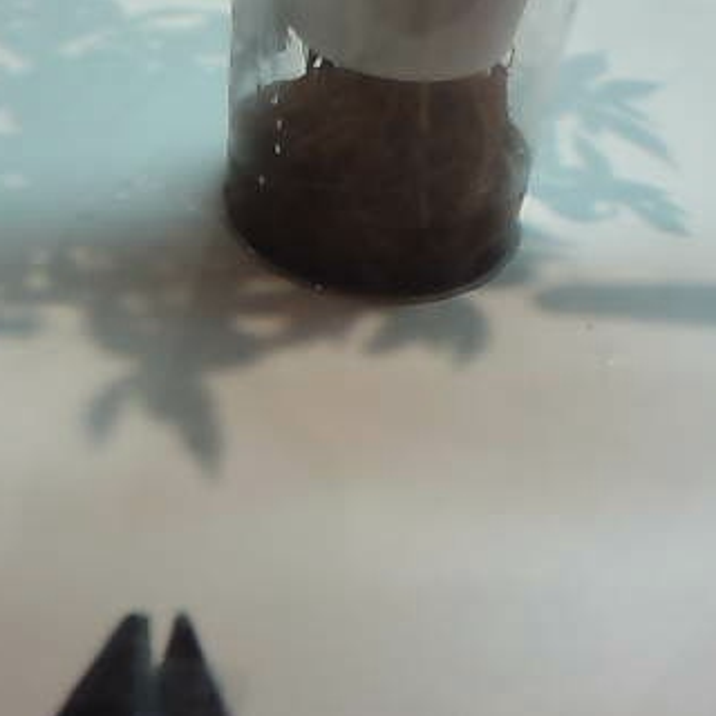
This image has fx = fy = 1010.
how far ahead along the gripper direction is the potted plant at [406, 48]
Tell me briefly. -> Around 20.7 cm to go.
Where does the potted plant at [406, 48] sit laterally compared with the fingertips? Tell me briefly. -> Roughly 4.9 cm to the right for the potted plant at [406, 48].
